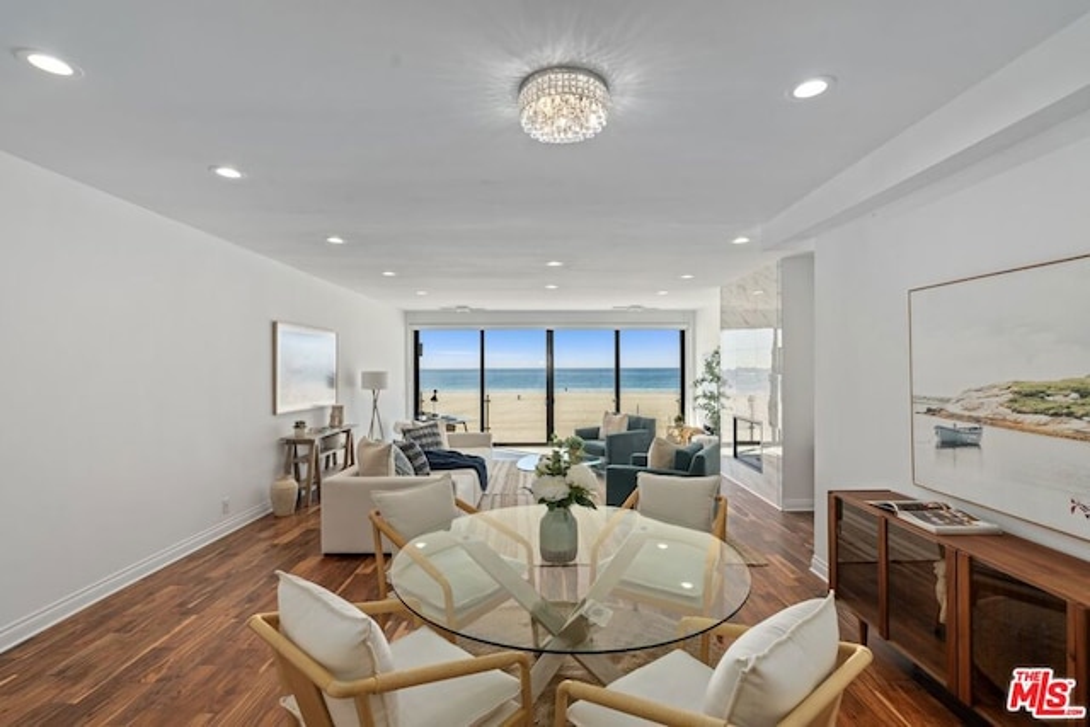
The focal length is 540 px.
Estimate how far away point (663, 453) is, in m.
4.67
